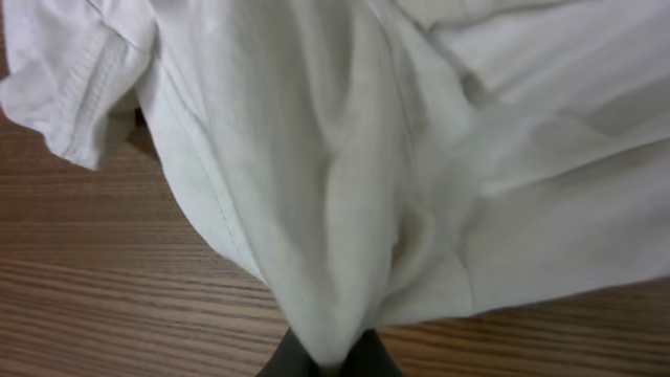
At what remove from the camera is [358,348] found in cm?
6.4

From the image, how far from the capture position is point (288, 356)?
0.061m

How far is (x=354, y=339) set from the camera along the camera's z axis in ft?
0.219
